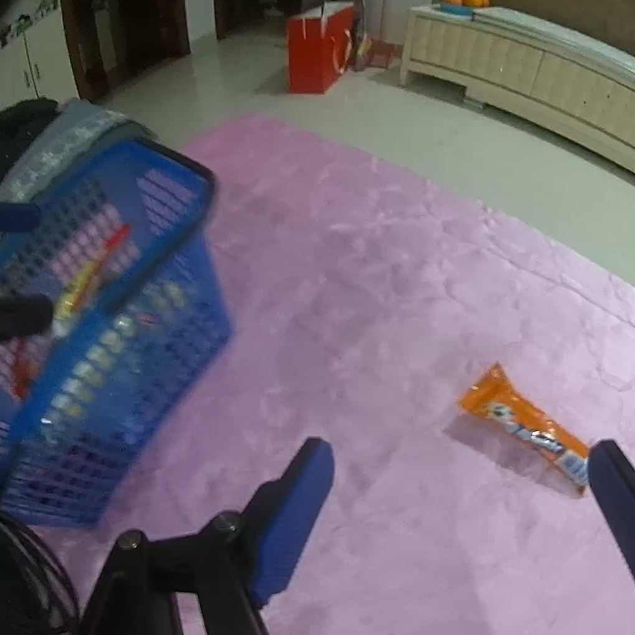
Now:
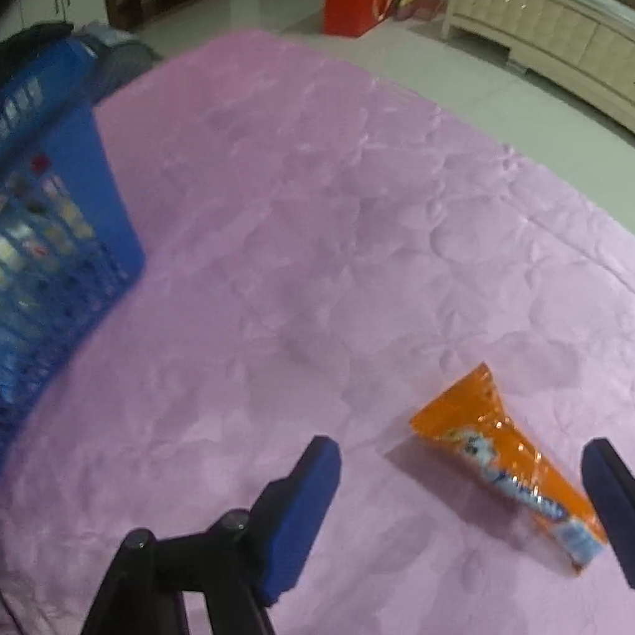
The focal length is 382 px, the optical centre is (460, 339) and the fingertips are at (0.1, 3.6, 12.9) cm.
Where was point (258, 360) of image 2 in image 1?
[345, 383]
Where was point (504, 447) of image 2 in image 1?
[520, 411]
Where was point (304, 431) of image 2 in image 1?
[388, 425]
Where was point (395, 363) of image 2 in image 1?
[439, 372]
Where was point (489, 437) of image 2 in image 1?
[508, 405]
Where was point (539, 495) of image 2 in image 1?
[545, 437]
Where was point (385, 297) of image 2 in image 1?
[424, 331]
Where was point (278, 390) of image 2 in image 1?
[364, 401]
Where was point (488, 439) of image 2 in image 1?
[508, 406]
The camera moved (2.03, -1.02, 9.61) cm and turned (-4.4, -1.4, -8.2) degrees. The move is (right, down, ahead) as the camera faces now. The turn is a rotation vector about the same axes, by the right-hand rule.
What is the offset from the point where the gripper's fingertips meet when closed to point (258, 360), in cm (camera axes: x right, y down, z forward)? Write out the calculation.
Same point in image 1: (345, 383)
Lens distortion: too large to triangulate
Depth ≈ 16.2 cm
Right of the camera ≈ -9.5 cm
Down from the camera ≈ 1.0 cm
From the fingertips = (right, down, depth) - fingertips = (-9.5, 1.0, 16.2) - (0.1, 3.6, 12.9) = (-9.6, -2.6, 3.3) cm
Between the fingers? no
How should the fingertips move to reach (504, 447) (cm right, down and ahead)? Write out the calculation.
Same point in image 1: (520, 411)
Lens distortion: small
Corrected for the turn = (520, 411) rotated by (4.4, 1.4, 8.2) degrees = (520, 390)
Shift in y = 390 - 447 = -57 px
Pixels from centre = 390 - 339 = 51 px
Depth = (focal length × move down - pixels from centre × move ahead) / shift = (382 × (-1.02) - 51 × 9.61) / (-57) = (-389.64 - 490.11) / (-57) = -879.75 / (-57) = 15.4 cm
Right of the camera = (x - centre x) × depth / focal length = (504 - 460) × 15.4 / 382 = 1.8 cm
Down from the camera = (y - centre y) × depth / focal length = (447 - 339) × 15.4 / 382 = 4.4 cm
From the fingertips = (right, down, depth) - fingertips = (1.8, 4.4, 15.4) - (0.1, 3.6, 12.9) = (1.7, 0.8, 2.5) cm
Between the fingers? no
